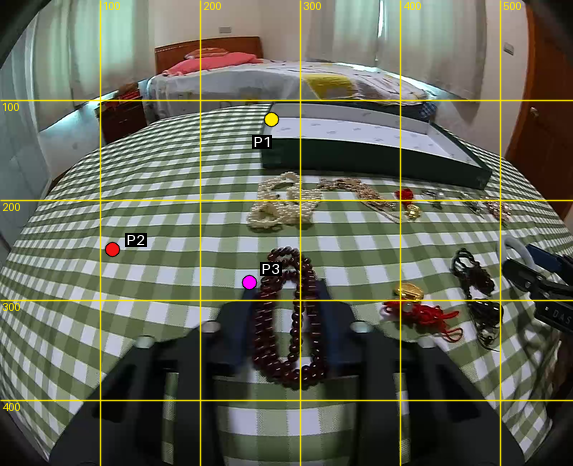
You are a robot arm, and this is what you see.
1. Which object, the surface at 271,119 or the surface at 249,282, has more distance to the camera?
Between the surface at 271,119 and the surface at 249,282, the more distant from the lens is the surface at 271,119.
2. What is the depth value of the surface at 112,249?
Along the camera's viewing axis, the surface at 112,249 is 5.8 inches out.
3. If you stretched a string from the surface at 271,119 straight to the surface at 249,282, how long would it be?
Measured point to point, the surface at 271,119 and the surface at 249,282 are 11.2 inches apart.
